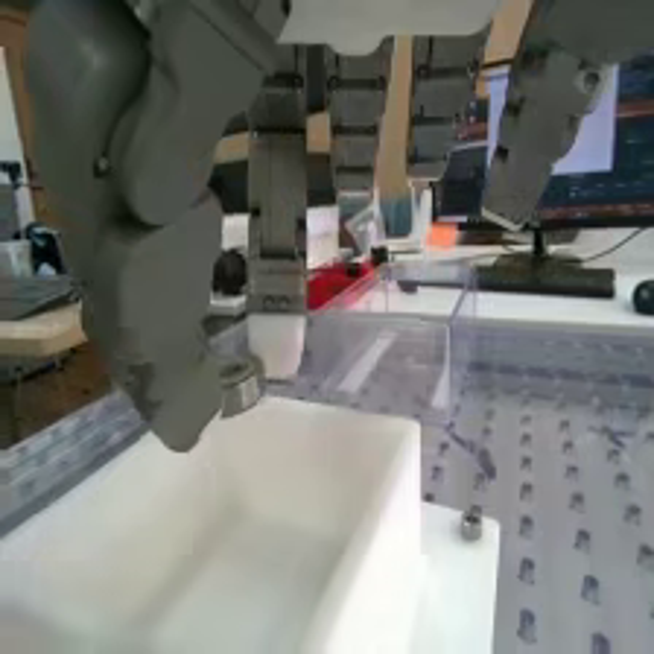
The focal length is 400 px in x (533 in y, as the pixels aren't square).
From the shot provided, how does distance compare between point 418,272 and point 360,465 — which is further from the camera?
point 418,272

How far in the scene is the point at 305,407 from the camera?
0.180 metres

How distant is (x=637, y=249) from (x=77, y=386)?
8.620 feet

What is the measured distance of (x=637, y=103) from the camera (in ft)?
2.863

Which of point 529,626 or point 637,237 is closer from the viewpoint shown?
point 529,626

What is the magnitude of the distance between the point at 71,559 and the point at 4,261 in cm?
162.9

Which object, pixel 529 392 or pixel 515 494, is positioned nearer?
pixel 515 494

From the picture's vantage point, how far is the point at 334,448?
17.4cm

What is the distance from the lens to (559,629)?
0.496 feet

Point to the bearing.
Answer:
(243, 386)

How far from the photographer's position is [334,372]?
0.341 metres

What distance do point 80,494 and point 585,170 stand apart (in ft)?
3.586

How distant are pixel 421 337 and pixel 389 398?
0.048m

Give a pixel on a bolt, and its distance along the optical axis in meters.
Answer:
[471, 524], 0.184 meters

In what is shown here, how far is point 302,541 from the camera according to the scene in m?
0.183

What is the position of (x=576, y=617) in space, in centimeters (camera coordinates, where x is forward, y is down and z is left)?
(15.5, 8.6, -9.6)

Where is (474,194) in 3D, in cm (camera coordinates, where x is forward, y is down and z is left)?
(106.8, -26.5, -38.3)

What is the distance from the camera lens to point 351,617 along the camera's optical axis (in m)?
0.099

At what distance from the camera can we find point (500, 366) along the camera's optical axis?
1.199ft
